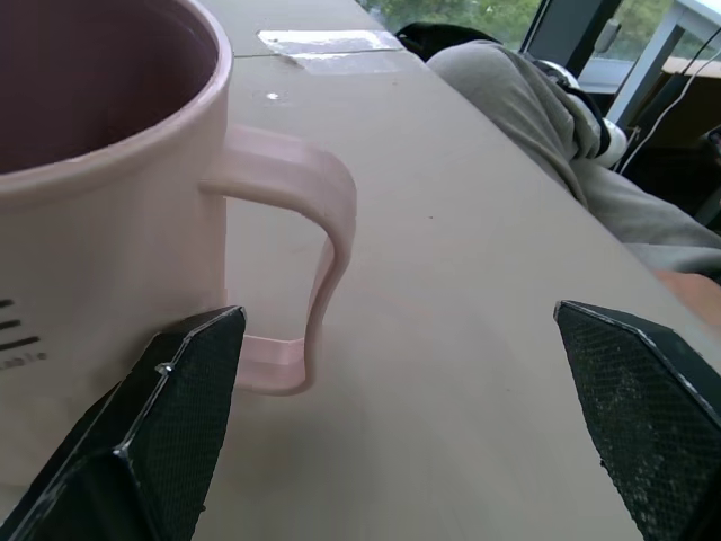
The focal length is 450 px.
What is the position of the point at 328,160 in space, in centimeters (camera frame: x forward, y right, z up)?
(9.5, -0.6, 2.4)

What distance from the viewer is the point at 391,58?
0.385 metres

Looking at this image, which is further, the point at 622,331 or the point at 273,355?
the point at 273,355

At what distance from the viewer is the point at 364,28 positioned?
421 millimetres

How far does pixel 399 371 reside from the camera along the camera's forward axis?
6.20 inches

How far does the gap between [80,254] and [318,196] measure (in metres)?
0.042

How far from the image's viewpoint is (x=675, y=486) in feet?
0.213

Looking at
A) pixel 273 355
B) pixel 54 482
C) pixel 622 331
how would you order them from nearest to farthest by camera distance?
pixel 54 482, pixel 622 331, pixel 273 355

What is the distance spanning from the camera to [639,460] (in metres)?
0.073

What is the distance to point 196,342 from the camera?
0.247ft

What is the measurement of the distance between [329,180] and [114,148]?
0.136 feet

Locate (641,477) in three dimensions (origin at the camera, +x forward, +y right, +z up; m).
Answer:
(0.072, 0.047, -0.034)

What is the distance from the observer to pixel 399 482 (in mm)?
134

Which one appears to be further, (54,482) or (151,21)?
(151,21)

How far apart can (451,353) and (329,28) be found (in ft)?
1.109

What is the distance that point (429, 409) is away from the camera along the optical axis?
0.495 feet

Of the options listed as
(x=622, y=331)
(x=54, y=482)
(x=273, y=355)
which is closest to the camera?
(x=54, y=482)

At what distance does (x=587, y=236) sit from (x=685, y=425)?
0.205 metres

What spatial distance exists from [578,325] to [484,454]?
0.231ft

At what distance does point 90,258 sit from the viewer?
2.65 inches

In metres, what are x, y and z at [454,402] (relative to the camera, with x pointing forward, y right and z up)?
(0.154, 0.035, -0.046)
